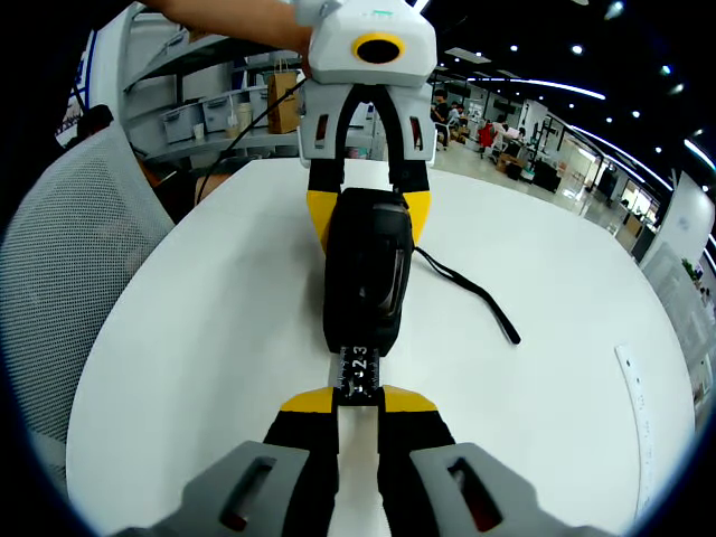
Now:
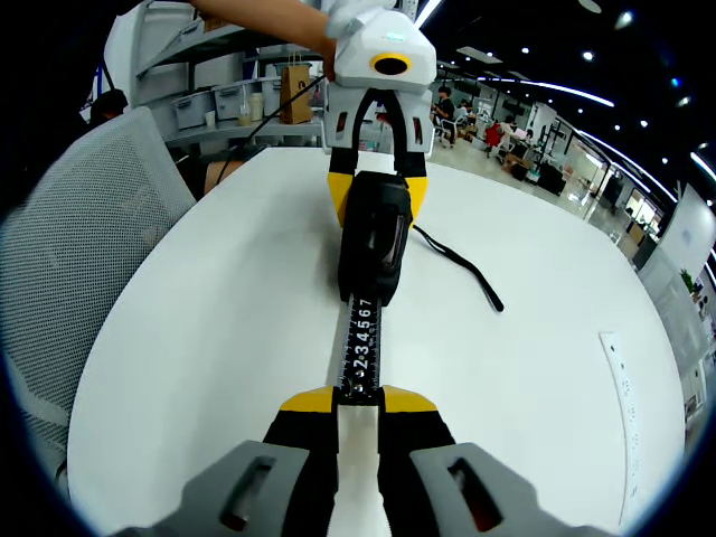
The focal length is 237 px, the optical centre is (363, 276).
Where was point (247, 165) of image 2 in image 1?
[230, 180]
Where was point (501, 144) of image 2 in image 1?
[494, 144]
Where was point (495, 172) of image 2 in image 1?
[488, 173]
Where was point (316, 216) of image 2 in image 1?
[301, 239]
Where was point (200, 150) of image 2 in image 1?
[191, 164]
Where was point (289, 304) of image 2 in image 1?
[272, 351]
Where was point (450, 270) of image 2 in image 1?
[456, 295]
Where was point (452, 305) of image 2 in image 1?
[460, 339]
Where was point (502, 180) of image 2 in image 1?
[497, 181]
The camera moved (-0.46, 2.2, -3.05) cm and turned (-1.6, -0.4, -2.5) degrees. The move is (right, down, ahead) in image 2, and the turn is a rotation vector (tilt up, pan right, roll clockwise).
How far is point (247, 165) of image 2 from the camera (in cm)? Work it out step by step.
Same point in image 1: (230, 180)
Lens distortion: too large to triangulate
Depth by eye ≈ 38.4 cm
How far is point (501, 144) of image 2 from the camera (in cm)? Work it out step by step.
Same point in image 1: (494, 144)
Lens distortion: too large to triangulate
Depth by eye ≈ 385.7 cm
